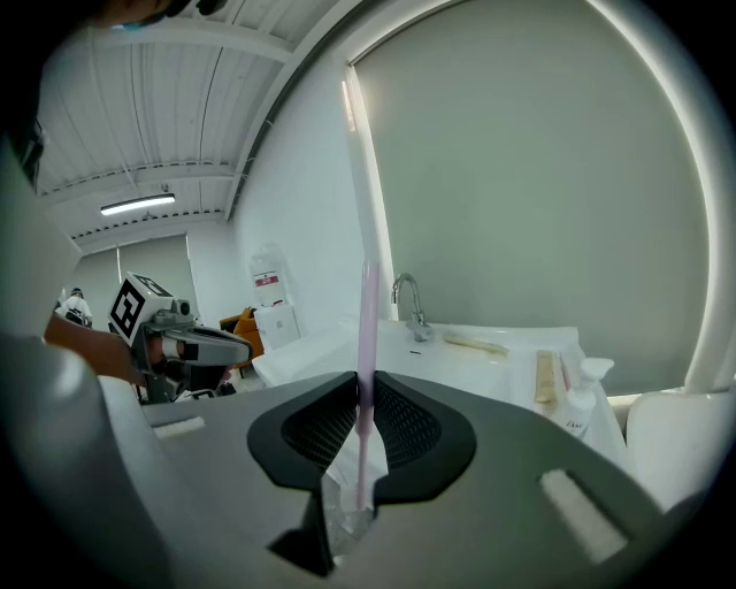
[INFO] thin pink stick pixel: (365, 334)
